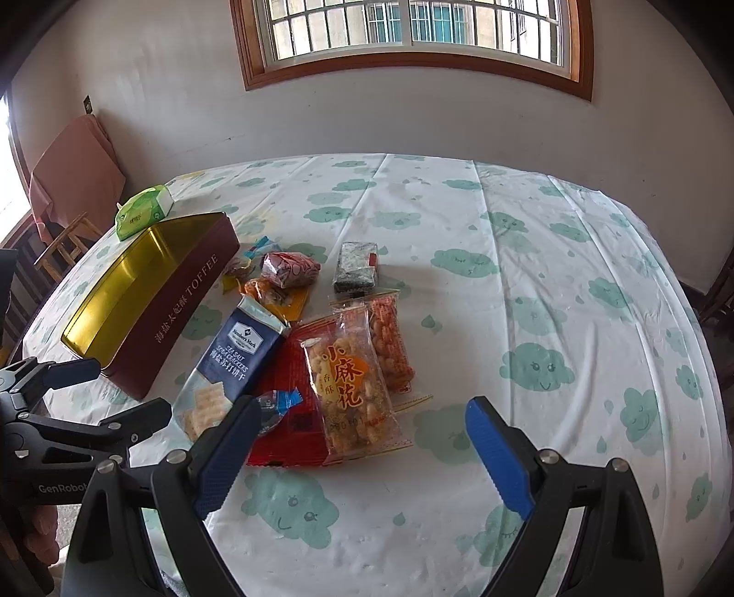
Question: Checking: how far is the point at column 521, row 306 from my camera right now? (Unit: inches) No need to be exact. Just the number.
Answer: 9

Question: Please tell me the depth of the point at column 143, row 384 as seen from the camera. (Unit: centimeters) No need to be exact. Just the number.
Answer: 20

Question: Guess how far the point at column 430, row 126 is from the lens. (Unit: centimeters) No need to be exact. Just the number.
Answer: 94

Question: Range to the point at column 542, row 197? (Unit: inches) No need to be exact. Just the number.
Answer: 15

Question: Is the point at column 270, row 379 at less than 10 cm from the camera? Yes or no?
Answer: No

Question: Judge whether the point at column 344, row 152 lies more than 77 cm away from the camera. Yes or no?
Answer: Yes

